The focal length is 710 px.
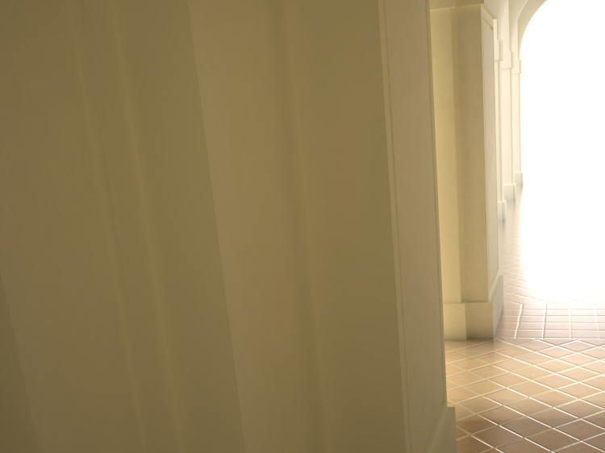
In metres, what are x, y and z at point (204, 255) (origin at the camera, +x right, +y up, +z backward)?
(-0.38, -0.12, -2.79)

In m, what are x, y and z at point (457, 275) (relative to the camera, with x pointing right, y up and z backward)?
(1.75, -0.55, -7.91)

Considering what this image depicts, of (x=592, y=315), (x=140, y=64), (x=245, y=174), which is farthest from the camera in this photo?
(x=592, y=315)

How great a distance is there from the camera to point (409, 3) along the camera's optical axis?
4.08 m

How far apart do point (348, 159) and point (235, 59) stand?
0.83 m

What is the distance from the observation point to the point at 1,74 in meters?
2.24

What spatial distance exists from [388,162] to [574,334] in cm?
527

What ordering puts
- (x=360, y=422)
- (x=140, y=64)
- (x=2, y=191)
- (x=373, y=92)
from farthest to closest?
(x=360, y=422) > (x=373, y=92) > (x=140, y=64) > (x=2, y=191)

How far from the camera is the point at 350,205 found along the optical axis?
360 cm

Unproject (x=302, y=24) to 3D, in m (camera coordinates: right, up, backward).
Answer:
(0.01, 0.96, -3.54)

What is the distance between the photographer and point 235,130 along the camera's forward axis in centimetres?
295

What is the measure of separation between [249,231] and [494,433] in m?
3.45

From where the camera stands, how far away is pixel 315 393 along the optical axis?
12.2ft

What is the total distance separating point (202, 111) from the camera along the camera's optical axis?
270cm

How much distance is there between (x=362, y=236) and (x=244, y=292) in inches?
34.8

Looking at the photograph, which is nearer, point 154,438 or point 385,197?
point 154,438

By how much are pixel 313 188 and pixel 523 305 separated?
6350 millimetres

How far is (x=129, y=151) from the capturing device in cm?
278

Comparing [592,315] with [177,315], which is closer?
[177,315]

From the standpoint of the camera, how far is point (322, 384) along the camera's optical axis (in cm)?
382

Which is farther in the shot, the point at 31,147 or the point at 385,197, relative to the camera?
the point at 385,197

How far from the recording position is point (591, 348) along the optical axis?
286 inches

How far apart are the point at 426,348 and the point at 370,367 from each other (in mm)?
748
